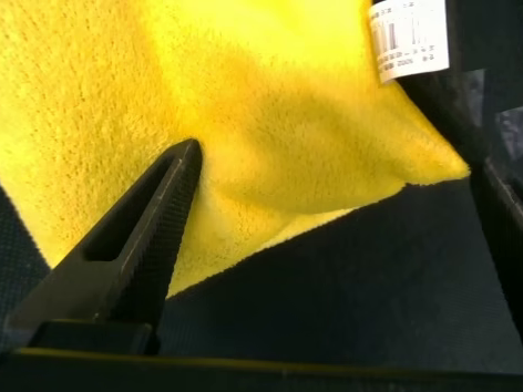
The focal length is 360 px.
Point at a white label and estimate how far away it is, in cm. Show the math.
Pixel: (410, 39)
Opposite edges: (373, 42), (448, 35)
Size in pixels = √((448 - 373)² + (42 - 35)²) = 75 px
Real size ≈ 2.1 cm
Distance = focal length · real size / size in pixels = 360 · 2.1 / 75 = 10.1 cm
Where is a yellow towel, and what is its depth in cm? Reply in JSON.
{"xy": [227, 100], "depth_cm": 11.6}
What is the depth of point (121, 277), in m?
0.071
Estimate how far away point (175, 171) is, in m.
0.100
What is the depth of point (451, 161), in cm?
11.7
